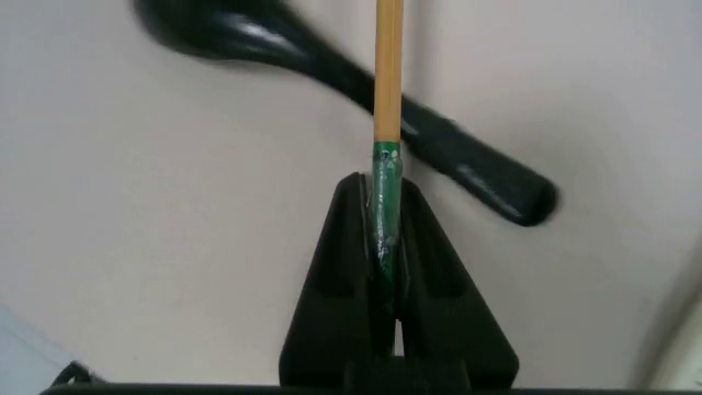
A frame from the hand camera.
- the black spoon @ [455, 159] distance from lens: 124 millimetres.
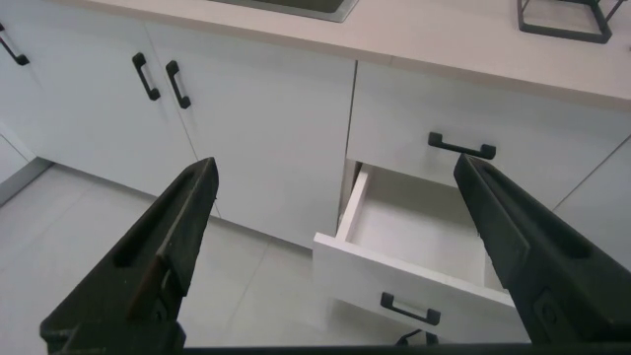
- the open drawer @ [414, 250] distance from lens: 697 millimetres.
